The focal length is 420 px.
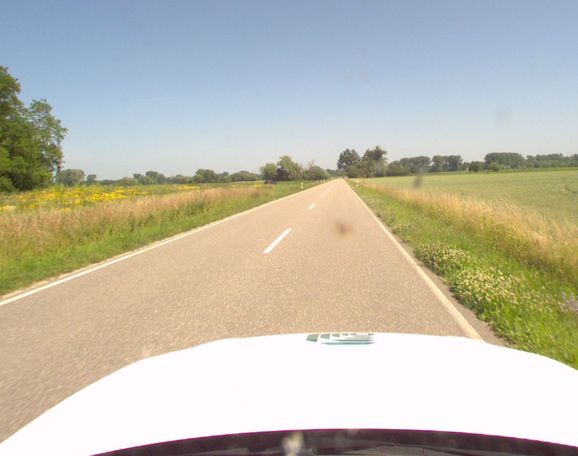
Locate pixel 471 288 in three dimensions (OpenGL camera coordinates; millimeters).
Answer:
(2264, -733, -5064)

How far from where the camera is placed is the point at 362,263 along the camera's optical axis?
7388mm

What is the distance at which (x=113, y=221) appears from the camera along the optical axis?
1413cm

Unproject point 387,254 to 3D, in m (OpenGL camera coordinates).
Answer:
(1.95, -0.50, -8.10)

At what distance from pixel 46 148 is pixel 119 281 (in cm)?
7958

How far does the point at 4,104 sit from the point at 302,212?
62.4m

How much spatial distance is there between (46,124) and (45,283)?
7808 cm

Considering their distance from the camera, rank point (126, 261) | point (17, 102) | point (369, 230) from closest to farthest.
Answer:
1. point (126, 261)
2. point (369, 230)
3. point (17, 102)

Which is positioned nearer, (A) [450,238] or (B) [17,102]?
(A) [450,238]

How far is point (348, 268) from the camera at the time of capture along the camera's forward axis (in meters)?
7.09

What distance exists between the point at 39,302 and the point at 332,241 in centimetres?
587

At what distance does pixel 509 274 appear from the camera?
5450mm

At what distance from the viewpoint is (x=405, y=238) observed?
31.9ft

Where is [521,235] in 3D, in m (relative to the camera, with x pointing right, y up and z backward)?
(4.41, -0.16, -7.54)

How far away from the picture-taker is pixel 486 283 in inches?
201

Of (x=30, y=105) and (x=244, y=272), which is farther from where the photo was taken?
(x=30, y=105)

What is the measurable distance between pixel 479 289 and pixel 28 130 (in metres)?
71.7

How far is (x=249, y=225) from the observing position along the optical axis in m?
14.1

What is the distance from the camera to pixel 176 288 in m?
6.24

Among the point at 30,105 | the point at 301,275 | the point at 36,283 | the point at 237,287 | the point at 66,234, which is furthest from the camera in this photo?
the point at 30,105

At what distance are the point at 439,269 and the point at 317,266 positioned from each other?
6.64 ft

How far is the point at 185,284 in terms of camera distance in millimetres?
6494
